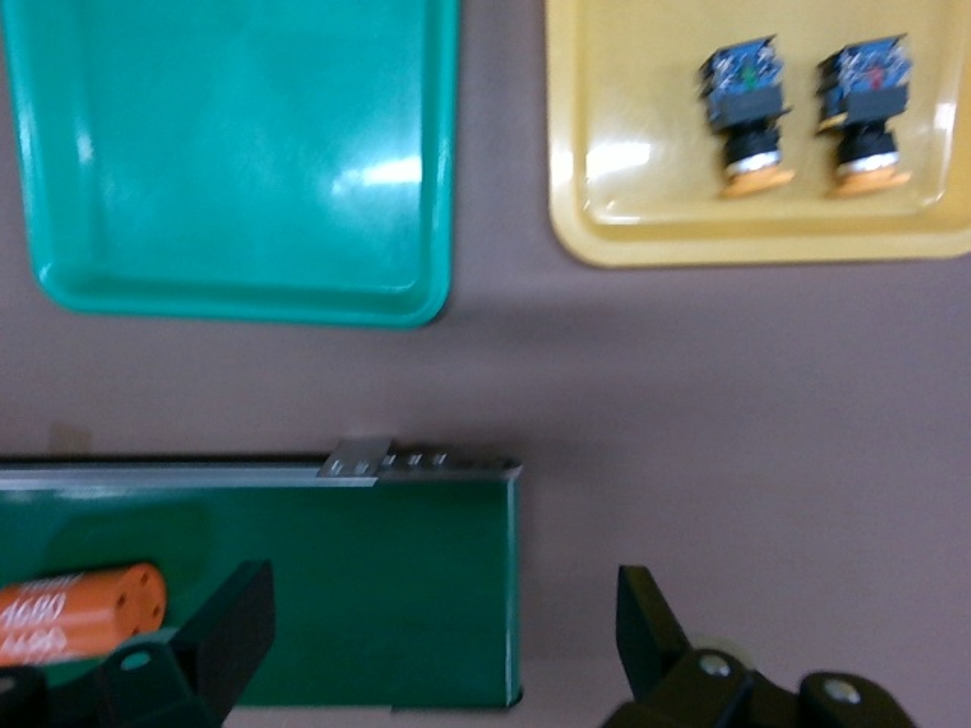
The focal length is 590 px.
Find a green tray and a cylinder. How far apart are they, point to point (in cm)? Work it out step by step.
Green tray: pixel (234, 158), depth ≈ 35.8 cm
Cylinder: pixel (65, 618), depth ≈ 31.2 cm
Difference across the image ≈ 27.2 cm
Depth difference = 35.8 − 31.2 = 4.6 cm
Straight-line distance = √(difference across the image² + depth difference²) = √(27.2² + 4.6²) = 27.6 cm
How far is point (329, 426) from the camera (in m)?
0.394
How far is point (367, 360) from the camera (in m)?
0.383
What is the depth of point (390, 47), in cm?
34.2
